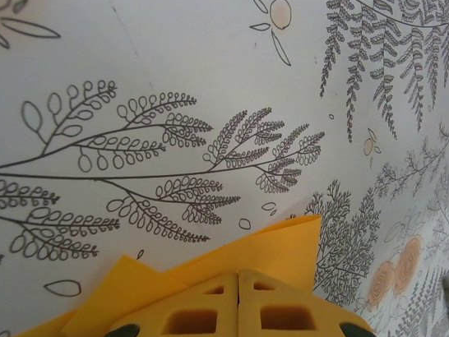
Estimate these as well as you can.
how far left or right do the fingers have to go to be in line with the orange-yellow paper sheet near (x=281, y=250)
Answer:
Right: 1.4 centimeters
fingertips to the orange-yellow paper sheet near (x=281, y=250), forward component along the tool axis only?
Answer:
1.5 centimeters
